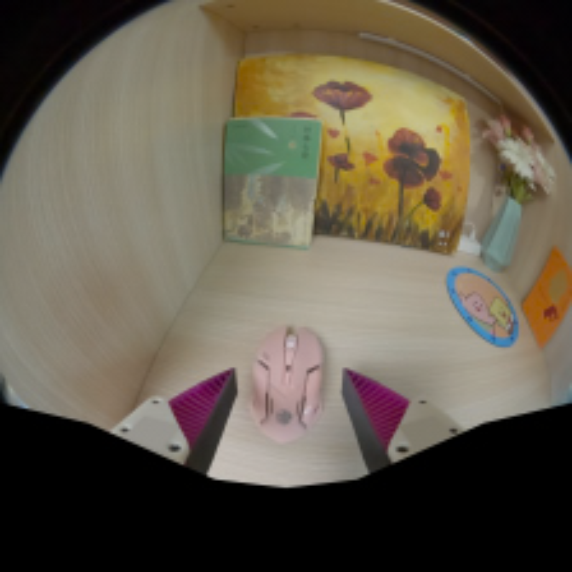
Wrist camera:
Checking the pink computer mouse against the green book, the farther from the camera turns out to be the green book.
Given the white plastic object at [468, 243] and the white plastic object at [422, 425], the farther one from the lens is the white plastic object at [468, 243].
